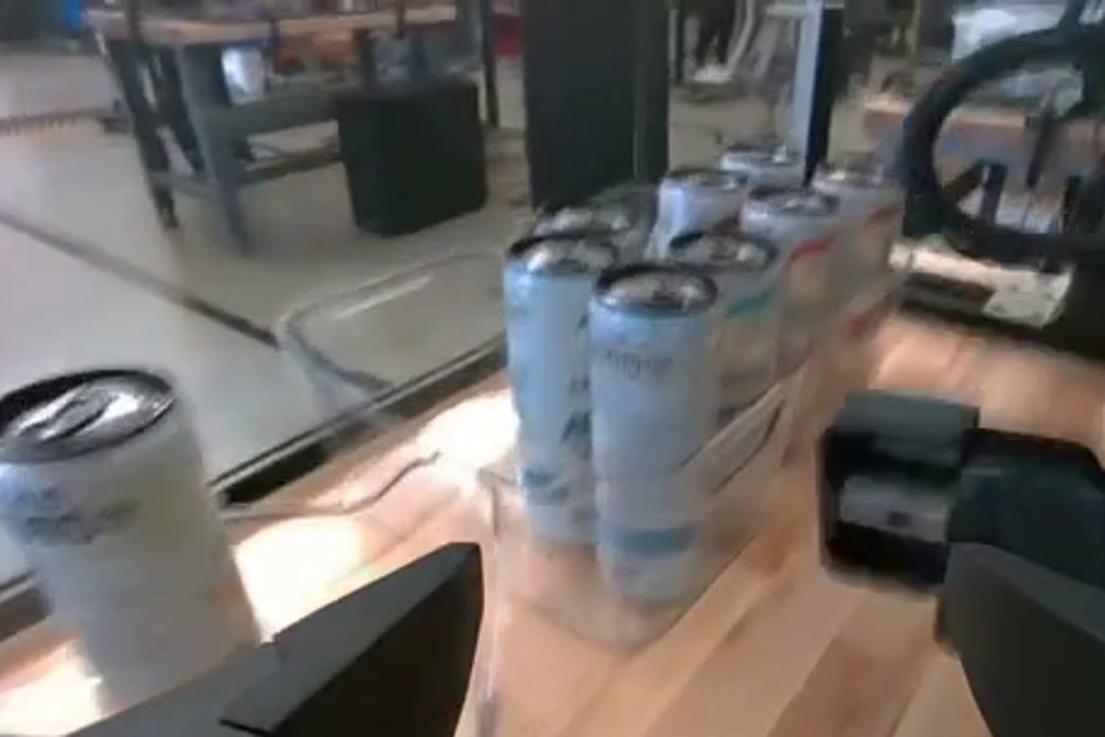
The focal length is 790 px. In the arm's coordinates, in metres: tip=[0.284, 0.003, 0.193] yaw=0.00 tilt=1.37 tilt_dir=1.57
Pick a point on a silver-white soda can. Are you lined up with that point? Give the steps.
Silver-white soda can: pixel (733, 256)
Spot straight below the gripper: below the picture
Offset right in the picture ≈ 0.025 m
Offset up in the picture ≈ 0.271 m
Picture right, in the arm's axes = (cos(yaw), sin(yaw)) = (cos(0.00), sin(0.00)) = (1.000, 0.000)
Picture up, in the arm's axes = (-sin(yaw), cos(yaw)) = (0.000, 1.000)
Move = offset right × picture right + offset up × picture up = 0.025 × (1.000, 0.000) + 0.271 × (0.000, 1.000) = (0.025, 0.271) m
New position = tip + move = (0.284, 0.003) + (0.025, 0.271) = (0.309, 0.274) m
Distance to move = √(0.025² + 0.271²) = 0.272 m
Lined up (within 0.02 m)? 0.272 ≥ 0.02, so no
